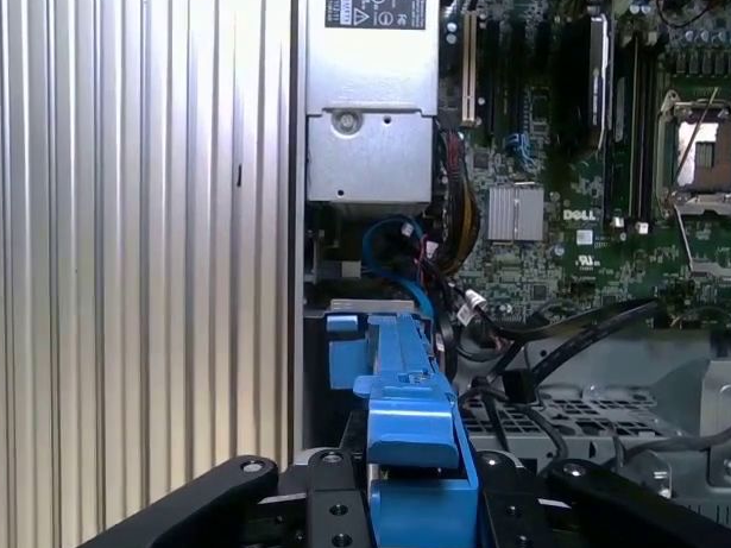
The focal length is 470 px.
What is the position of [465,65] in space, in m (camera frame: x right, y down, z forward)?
(0.077, -0.160, 0.362)

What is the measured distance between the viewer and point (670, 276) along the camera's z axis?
0.383 meters

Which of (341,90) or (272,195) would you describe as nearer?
(341,90)

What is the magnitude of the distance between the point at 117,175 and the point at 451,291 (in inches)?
11.74

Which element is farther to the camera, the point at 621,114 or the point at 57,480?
the point at 57,480

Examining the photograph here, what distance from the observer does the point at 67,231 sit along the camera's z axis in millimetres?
397

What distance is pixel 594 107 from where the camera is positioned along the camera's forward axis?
0.305 metres

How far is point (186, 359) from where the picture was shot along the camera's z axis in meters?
0.404

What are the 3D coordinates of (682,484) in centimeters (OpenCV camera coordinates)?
(21.1, 14.0, 30.7)

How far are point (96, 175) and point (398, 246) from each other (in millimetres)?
275

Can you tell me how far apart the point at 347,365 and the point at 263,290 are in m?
0.178

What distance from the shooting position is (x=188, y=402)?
0.405 m

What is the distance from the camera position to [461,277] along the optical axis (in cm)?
38.1

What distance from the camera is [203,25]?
1.302 feet

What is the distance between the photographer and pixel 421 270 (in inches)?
11.79

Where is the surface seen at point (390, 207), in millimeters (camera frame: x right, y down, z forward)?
(13, -35, 251)

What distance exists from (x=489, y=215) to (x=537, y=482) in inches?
11.23

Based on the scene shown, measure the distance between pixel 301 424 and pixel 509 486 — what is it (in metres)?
0.155

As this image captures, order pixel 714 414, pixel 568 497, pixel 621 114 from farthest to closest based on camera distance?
pixel 621 114 > pixel 714 414 > pixel 568 497

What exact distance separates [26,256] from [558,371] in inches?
18.34

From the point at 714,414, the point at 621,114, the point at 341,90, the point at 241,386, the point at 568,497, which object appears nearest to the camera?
the point at 568,497

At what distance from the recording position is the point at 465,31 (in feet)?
1.185

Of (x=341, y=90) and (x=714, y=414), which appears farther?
(x=714, y=414)
